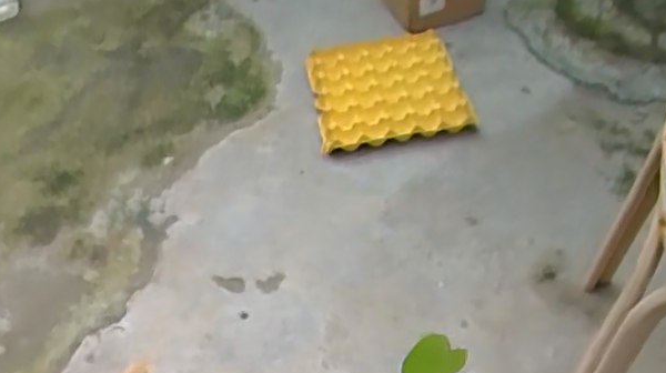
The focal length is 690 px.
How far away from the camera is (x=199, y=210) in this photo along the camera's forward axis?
1.261 meters

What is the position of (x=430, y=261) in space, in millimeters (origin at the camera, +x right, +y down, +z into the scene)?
(165, 127, 1167)

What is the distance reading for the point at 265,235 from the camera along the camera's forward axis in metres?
1.212

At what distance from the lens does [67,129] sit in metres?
1.458

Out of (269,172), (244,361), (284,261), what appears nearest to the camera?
(244,361)

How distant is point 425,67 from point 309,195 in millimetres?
418

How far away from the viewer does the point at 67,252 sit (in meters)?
1.213

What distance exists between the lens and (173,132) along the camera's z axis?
1.449m

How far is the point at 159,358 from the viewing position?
1056 mm

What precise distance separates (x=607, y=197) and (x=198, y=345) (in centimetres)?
76.1

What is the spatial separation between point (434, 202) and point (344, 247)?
0.584 ft

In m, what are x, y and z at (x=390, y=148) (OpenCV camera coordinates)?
(0.110, -0.073, 1.320)

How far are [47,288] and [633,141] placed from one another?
3.659 feet

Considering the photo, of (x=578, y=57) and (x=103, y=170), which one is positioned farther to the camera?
(x=578, y=57)

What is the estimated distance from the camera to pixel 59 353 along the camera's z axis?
3.563 feet

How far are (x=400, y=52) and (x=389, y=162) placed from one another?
0.324 m

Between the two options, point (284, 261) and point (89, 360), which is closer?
point (89, 360)

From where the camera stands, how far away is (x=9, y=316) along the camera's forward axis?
114.4 centimetres

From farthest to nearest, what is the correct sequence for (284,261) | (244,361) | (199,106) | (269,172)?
(199,106) > (269,172) > (284,261) > (244,361)

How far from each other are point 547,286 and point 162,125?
0.838 metres

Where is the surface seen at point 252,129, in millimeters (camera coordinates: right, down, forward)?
(-166, -118, 1421)

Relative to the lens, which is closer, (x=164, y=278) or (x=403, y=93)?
(x=164, y=278)

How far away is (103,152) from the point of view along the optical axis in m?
1.399
